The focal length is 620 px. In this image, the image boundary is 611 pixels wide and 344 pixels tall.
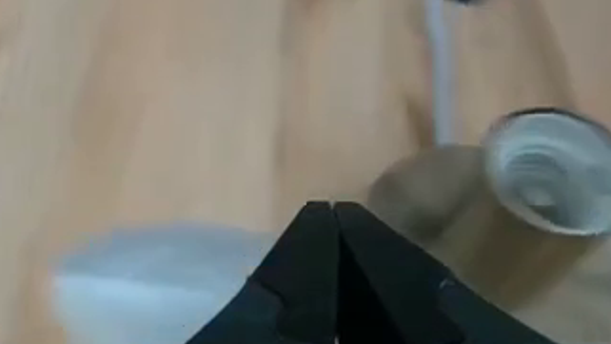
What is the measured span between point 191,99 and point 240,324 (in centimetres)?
21.1

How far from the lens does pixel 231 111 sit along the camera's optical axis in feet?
0.869

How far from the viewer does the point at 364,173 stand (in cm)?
25.3

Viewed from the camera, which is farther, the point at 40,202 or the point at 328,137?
the point at 328,137

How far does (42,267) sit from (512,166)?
0.542 feet

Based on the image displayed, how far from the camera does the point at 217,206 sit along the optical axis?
24.1 cm

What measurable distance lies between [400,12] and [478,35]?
39 millimetres

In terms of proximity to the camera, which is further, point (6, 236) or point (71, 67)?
point (71, 67)

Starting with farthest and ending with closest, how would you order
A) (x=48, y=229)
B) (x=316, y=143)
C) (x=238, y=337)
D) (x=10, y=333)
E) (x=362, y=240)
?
(x=316, y=143)
(x=48, y=229)
(x=10, y=333)
(x=362, y=240)
(x=238, y=337)

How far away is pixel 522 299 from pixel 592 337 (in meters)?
0.046

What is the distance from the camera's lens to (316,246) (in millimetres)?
87

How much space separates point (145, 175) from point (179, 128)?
0.085ft

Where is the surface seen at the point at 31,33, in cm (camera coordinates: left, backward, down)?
(12.9, -28.1, -6.5)

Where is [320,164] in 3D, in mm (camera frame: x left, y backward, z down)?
(-6, -254, -3)

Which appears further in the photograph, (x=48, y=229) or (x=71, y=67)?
(x=71, y=67)

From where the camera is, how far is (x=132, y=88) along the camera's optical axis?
0.878 feet

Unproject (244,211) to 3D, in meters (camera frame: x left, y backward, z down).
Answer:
(0.024, -0.240, 0.015)

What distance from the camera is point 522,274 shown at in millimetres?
179

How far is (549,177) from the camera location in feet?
0.570

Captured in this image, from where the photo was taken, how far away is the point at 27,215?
0.767 ft

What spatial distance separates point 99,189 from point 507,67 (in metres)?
0.189

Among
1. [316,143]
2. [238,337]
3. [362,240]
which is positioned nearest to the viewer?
[238,337]

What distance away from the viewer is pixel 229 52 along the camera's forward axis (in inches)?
11.11
